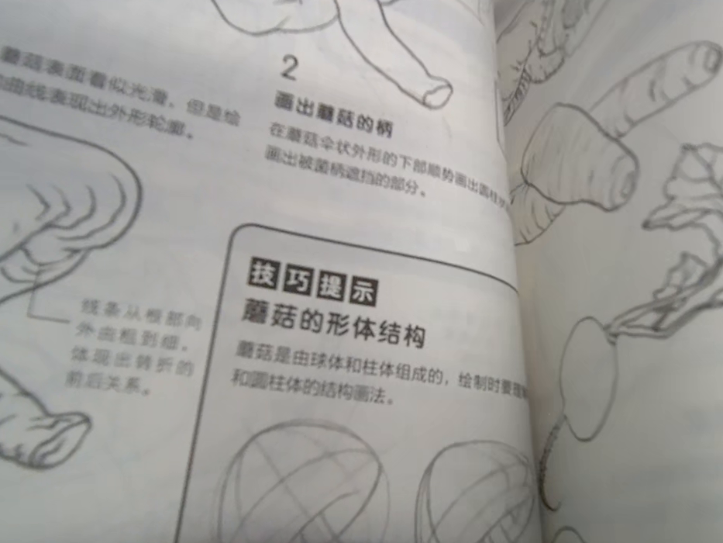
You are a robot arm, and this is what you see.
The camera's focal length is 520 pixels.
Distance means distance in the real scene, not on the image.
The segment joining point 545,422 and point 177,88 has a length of 9.7 cm.
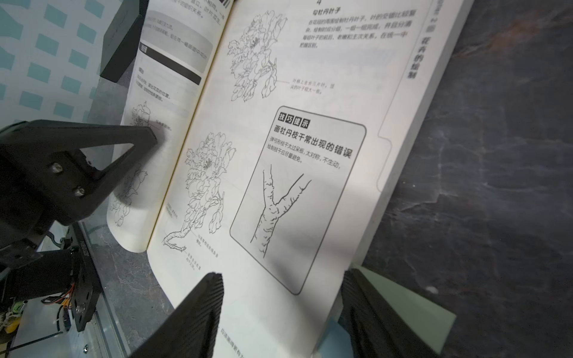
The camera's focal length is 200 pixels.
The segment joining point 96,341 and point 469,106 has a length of 44.4 cm.
